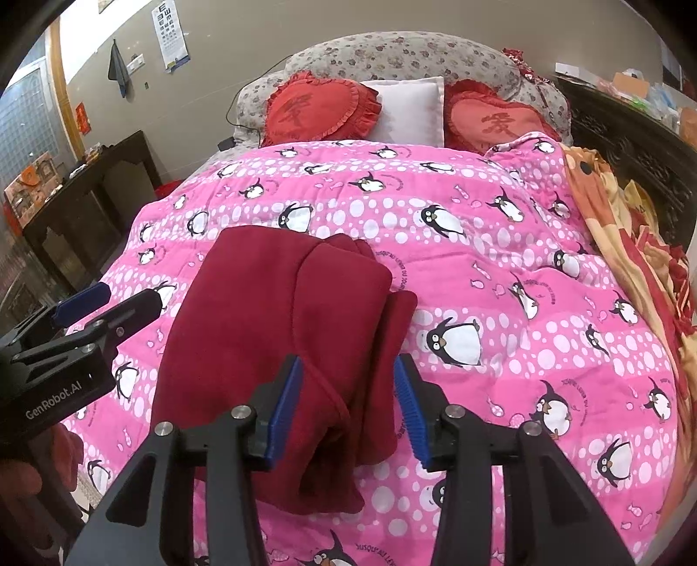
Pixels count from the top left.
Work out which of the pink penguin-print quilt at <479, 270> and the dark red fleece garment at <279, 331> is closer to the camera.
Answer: The dark red fleece garment is closer.
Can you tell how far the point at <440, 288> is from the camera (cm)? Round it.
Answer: I'd estimate 25 cm.
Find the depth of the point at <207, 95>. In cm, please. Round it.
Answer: 99 cm.
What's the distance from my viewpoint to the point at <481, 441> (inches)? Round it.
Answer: I'd say 2 in.
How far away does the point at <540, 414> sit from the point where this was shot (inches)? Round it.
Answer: Its depth is about 7 in.
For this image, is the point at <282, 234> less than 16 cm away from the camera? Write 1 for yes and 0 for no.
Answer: 0
